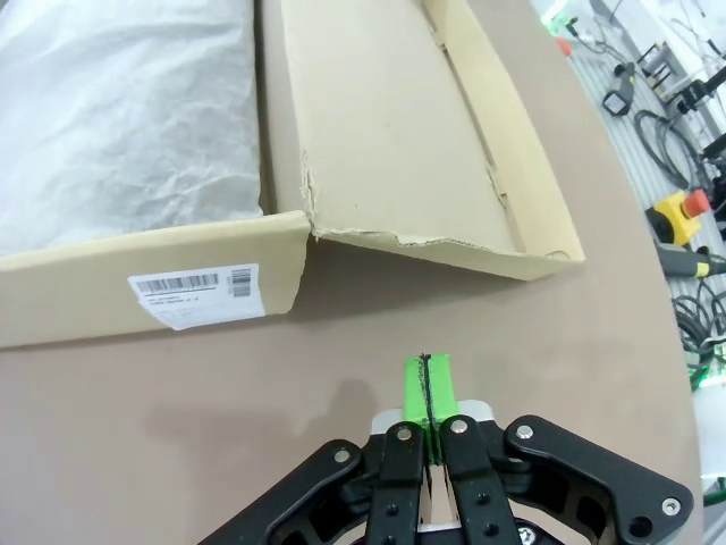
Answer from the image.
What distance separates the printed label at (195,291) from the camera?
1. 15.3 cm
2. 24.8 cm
1
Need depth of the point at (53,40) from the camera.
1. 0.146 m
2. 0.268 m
1
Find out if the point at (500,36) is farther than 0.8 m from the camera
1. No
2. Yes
1
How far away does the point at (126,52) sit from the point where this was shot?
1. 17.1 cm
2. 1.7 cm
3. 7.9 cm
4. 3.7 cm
1
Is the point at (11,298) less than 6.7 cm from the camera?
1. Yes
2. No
2
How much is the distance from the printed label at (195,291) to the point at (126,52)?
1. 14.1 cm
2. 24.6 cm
1
